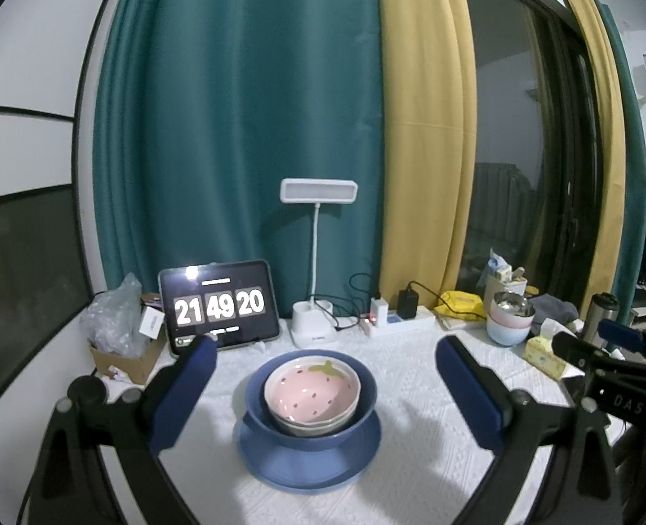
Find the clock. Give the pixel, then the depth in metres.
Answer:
(220,307), 0.546 metres

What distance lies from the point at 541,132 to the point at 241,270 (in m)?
1.577

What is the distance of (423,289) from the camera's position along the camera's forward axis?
69.7 cm

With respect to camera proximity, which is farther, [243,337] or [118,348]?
[243,337]

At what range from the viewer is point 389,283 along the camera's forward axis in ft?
2.213

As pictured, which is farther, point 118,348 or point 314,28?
point 314,28

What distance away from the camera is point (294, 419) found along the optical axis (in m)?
0.327

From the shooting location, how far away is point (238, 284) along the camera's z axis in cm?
57.6

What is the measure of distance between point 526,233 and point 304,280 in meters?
1.372

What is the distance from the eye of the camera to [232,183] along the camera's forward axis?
1.873ft

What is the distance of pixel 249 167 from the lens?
0.574 m

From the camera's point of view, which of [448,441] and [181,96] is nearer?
[448,441]

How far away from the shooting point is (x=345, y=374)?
13.91 inches

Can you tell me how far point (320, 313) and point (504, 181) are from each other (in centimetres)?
119.7

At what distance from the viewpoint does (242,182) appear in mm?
581

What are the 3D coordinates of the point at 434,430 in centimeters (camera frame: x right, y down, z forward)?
(17.3, 26.2, 34.9)

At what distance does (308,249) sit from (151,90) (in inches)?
20.68

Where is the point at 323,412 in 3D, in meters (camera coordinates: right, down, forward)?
(0.001, 0.203, 0.335)
